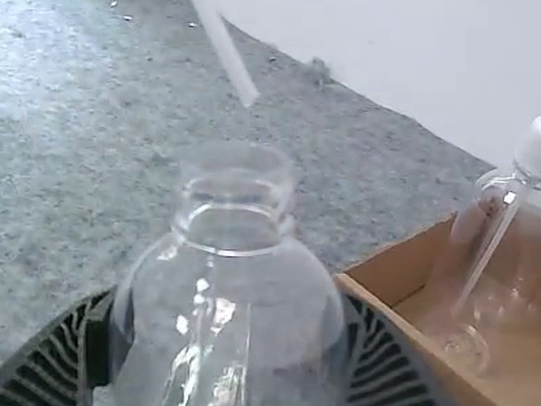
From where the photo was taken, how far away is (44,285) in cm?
29.8

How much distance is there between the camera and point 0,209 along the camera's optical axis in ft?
1.112

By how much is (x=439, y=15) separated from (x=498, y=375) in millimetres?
333

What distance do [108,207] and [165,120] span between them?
0.415 ft

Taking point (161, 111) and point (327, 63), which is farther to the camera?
point (327, 63)

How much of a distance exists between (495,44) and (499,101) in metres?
0.046

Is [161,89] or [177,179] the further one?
[161,89]

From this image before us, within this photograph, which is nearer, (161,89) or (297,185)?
(297,185)

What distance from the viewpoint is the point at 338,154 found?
48.5 cm

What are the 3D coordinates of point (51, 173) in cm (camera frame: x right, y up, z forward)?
(-13.8, 1.8, 37.8)

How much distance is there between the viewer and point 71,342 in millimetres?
105

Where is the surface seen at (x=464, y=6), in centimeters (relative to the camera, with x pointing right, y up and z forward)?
(15.8, 16.2, 51.3)

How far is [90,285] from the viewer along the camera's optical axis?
305mm

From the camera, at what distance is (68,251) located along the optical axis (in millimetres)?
322

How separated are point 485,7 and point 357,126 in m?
0.137

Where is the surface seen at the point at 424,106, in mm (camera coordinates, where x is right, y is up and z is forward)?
(139, 87, 563)

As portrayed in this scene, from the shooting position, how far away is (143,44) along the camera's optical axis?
23.31 inches

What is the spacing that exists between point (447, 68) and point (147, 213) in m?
0.309

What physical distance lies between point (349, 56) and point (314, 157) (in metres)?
0.179

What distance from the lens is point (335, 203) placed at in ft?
1.391

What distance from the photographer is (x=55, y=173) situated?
37.9 centimetres

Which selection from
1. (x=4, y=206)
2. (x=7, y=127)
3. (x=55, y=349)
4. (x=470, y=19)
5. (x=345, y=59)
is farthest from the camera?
(x=345, y=59)

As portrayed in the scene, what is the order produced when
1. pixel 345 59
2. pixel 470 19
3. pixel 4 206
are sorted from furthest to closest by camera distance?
pixel 345 59 > pixel 470 19 > pixel 4 206
